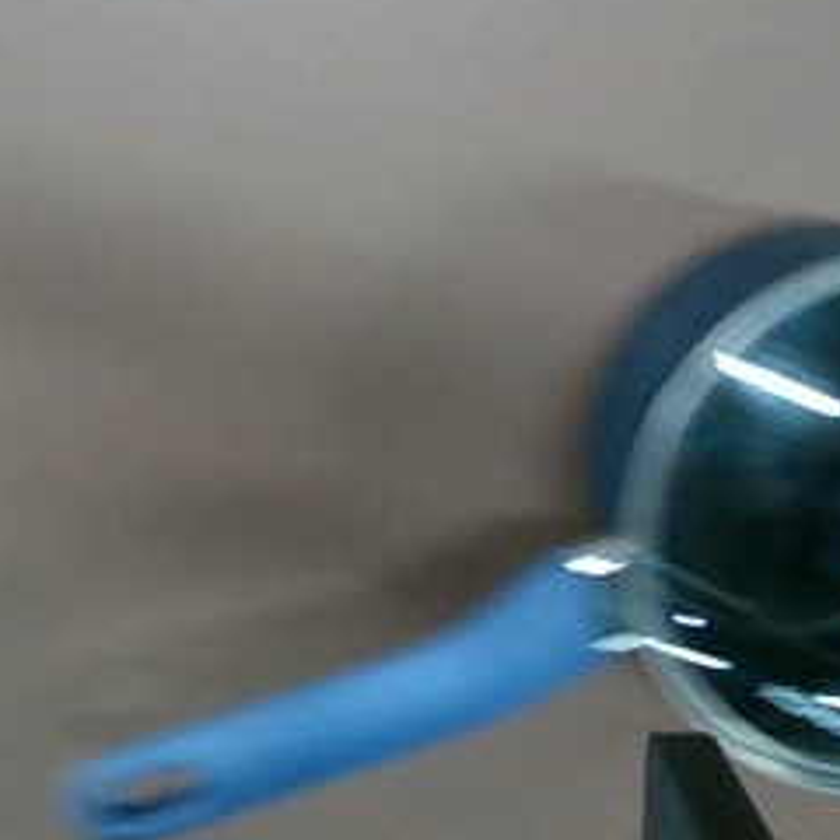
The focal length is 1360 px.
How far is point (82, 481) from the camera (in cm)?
47.1
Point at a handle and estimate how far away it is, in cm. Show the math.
Pixel: (330, 708)
Endpoints: (81, 835), (599, 604)
Span in pixels = sqrt((599 - 81)^2 + (835 - 604)^2) = 567 px
Actual span: about 16.4 cm
Depth = focal length * actual span / span in pixels = 1360 * 16.4 / 567 = 39.3 cm
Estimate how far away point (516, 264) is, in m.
0.471
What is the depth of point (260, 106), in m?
0.454
